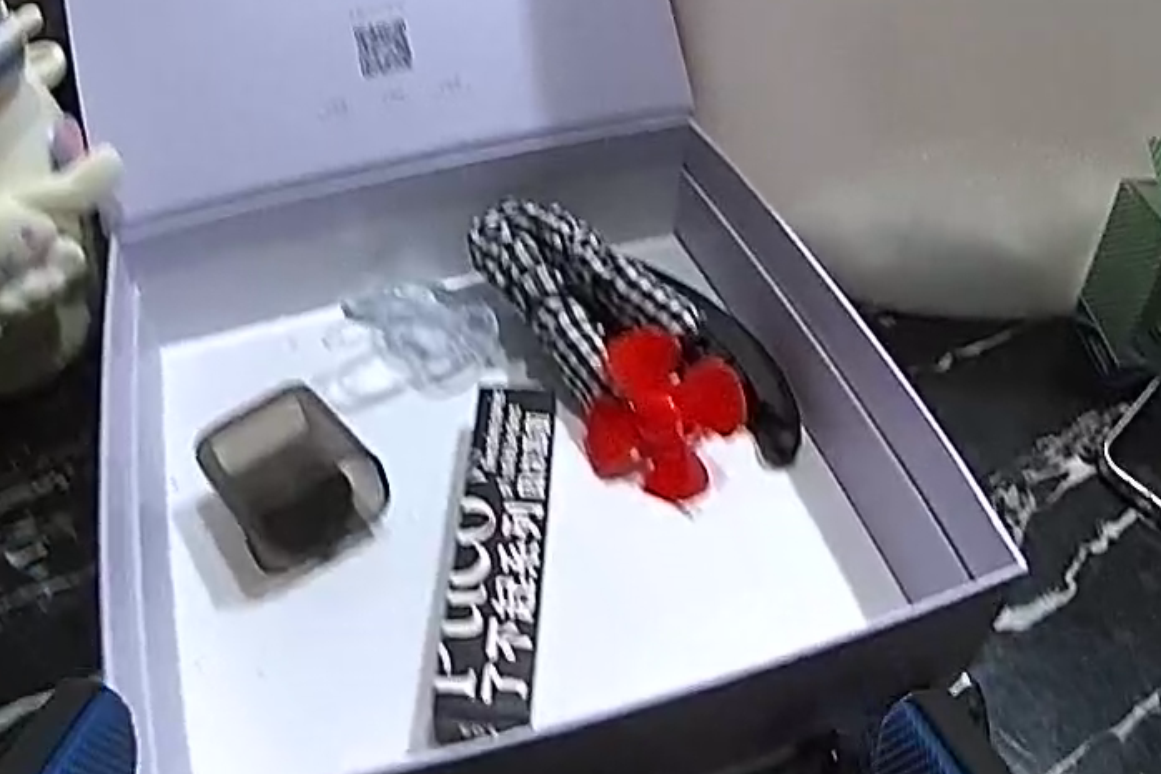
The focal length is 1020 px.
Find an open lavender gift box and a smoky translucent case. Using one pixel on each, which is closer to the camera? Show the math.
Open lavender gift box: at (935, 485), depth ~ 26.5 cm
Smoky translucent case: at (290, 488), depth ~ 29.2 cm
Comparison: 26.5 < 29.2
Closer: open lavender gift box
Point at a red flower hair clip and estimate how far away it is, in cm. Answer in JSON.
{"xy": [661, 426], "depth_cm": 31.3}
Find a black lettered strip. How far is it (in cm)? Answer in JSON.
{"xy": [494, 576], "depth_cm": 27.9}
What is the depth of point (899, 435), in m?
0.280
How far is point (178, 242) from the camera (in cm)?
35.3
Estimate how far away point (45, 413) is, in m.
0.369
